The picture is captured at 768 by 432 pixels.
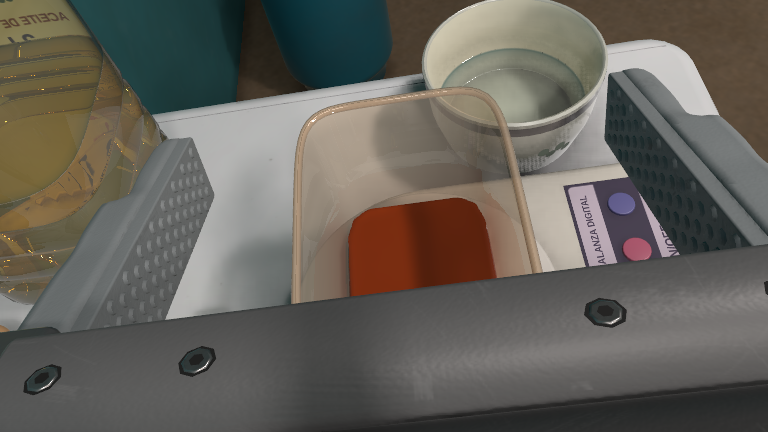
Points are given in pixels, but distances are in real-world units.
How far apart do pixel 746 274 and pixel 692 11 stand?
1.81 meters

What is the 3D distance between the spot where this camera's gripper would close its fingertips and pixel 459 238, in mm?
158

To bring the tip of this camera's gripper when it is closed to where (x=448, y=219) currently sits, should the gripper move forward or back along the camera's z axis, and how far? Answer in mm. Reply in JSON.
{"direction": "forward", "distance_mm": 157}

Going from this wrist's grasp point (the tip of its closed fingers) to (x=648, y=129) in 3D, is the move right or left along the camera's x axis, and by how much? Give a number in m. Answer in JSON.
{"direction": "right", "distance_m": 0.054}

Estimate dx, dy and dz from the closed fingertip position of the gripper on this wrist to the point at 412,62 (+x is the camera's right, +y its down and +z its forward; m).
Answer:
(0.076, -0.408, 1.491)

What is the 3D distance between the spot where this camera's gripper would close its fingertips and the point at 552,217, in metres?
0.20

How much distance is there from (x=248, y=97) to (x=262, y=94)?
4.1 cm

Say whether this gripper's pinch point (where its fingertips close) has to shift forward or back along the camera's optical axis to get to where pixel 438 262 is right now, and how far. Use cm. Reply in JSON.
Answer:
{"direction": "forward", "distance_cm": 14.5}

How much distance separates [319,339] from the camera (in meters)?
0.07

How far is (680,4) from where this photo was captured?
5.322ft

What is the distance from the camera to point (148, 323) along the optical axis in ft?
0.27

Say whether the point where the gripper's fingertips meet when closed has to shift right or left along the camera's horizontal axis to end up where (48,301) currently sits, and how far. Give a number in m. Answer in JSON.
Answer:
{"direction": "left", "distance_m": 0.067}

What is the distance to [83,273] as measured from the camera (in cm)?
11.5

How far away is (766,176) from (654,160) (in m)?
0.02

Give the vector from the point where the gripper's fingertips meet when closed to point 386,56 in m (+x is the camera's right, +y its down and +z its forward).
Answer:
(0.002, -0.394, 1.377)

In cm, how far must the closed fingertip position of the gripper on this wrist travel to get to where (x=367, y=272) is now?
15.7

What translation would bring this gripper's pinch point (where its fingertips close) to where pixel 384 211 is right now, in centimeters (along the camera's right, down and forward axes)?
(-0.4, 1.9, 16.6)

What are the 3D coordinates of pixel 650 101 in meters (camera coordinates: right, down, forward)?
(0.061, -0.026, 0.135)

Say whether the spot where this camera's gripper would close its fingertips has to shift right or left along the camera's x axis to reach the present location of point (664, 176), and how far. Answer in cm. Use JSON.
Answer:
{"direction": "right", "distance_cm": 5.5}

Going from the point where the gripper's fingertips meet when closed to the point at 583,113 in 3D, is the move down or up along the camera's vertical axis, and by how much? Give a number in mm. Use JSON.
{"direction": "up", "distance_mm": 38}
